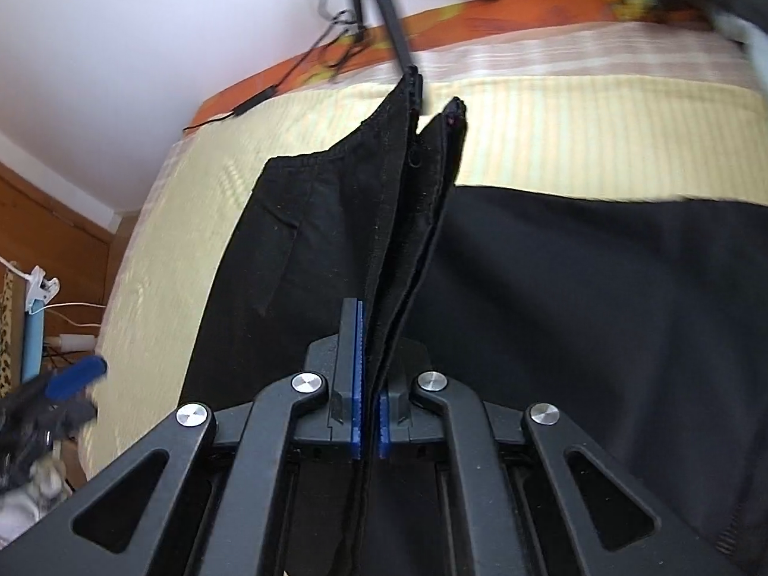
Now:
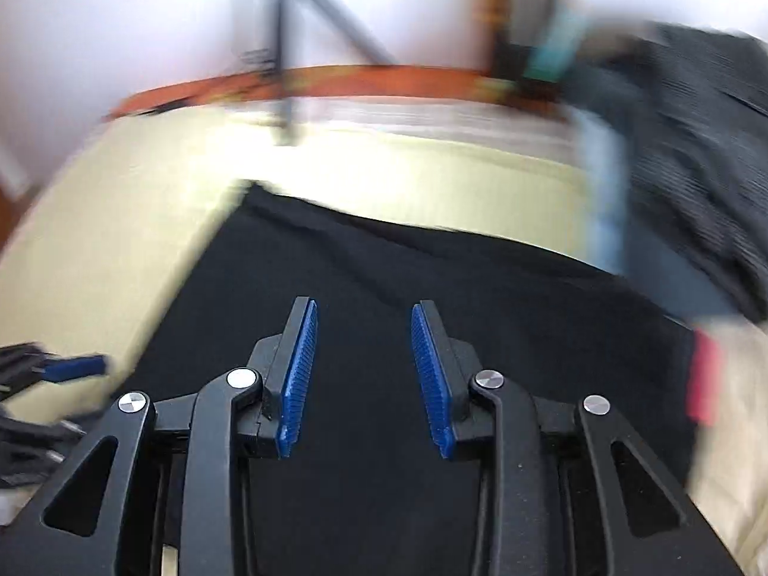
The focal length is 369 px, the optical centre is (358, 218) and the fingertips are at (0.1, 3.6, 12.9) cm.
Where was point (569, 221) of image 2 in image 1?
[757, 159]
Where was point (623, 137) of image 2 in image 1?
out of view
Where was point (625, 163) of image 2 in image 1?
out of view
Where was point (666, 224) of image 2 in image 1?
out of view
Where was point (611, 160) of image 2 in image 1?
out of view
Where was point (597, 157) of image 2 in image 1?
out of view
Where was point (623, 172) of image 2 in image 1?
out of view
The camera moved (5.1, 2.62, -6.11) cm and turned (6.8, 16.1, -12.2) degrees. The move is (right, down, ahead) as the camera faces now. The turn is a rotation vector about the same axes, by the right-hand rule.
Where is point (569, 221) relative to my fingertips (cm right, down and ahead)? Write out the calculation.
Match in image 1: (757, 159)
Lens distortion: too large to triangulate
Depth by eye ≈ 25.2 cm
Right of the camera ≈ 16.3 cm
Down from the camera ≈ 0.3 cm
Offset = (right, down, depth) − fingertips = (16.3, 0.3, 25.2) − (0.1, 3.6, 12.9) = (16.2, -3.3, 12.3) cm
Would the fingertips close on that exact spot? no
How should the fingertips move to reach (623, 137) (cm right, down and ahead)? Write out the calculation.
Match in image 1: out of view, so can't triangulate
Depth by eye ≈ 20.9 cm
Right of the camera ≈ 18.9 cm
Down from the camera ≈ -5.8 cm
Offset = (right, down, depth) − fingertips = (18.9, -5.8, 20.9) − (0.1, 3.6, 12.9) = (18.8, -9.4, 8.0) cm
Would the fingertips close on that exact spot? no
